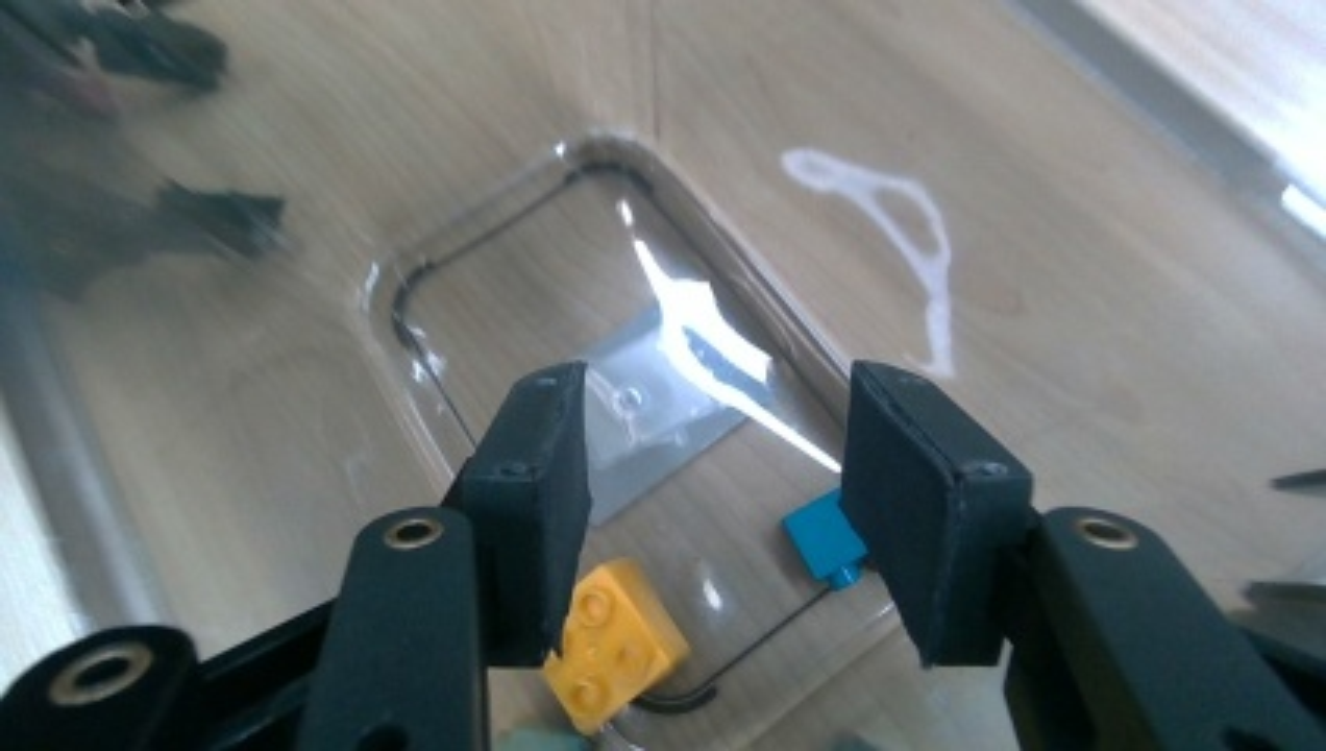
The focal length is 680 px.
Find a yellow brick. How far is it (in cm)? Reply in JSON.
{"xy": [623, 643], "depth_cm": 17.6}
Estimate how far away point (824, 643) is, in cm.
19.6
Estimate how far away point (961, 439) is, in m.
0.079
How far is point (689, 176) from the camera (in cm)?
24.7
